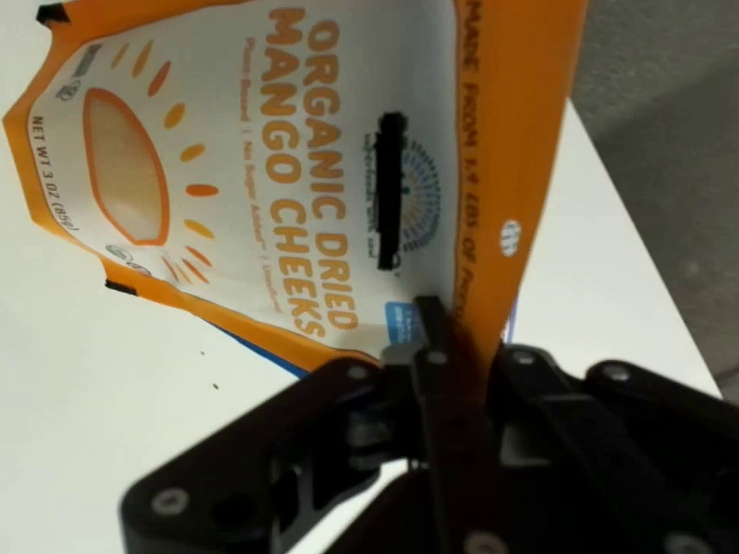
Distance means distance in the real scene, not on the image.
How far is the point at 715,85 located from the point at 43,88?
129.4 cm

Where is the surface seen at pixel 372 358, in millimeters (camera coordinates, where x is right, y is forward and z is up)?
(1, 173, -25)

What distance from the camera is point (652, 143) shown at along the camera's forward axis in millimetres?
1219

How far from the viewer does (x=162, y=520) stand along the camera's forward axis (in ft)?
0.26

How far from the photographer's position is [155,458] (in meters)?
0.44

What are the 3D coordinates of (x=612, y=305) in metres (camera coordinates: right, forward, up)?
(0.158, 0.378, -0.018)

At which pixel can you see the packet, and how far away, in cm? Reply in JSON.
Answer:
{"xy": [308, 154], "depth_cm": 14.6}

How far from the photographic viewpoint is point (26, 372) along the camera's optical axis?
39.5cm

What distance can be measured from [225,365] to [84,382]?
0.11 meters

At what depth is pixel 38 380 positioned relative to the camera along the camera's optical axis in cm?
39.9

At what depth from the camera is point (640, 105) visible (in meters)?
1.18

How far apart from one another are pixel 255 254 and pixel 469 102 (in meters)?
0.08

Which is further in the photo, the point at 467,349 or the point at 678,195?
the point at 678,195

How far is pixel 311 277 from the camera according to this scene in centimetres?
16.7

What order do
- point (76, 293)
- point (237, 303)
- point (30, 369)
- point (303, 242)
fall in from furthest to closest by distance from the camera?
1. point (30, 369)
2. point (76, 293)
3. point (237, 303)
4. point (303, 242)

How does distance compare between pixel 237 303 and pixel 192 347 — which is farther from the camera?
pixel 192 347

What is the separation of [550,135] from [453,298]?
0.157 feet

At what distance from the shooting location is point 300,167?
148 millimetres
